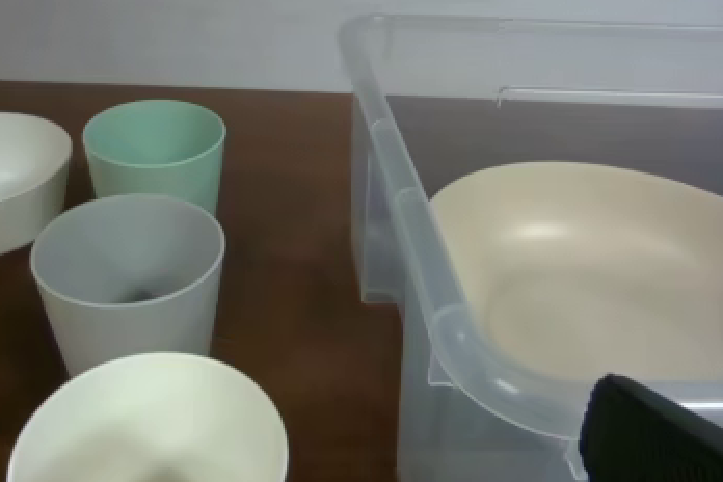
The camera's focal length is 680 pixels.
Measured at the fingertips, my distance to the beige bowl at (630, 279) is 325 millimetres.
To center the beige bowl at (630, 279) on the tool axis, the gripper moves 191 millimetres to the right and 133 millimetres down.
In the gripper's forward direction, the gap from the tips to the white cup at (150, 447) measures 96 millimetres.
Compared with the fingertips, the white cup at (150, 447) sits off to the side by 41 millimetres to the left.
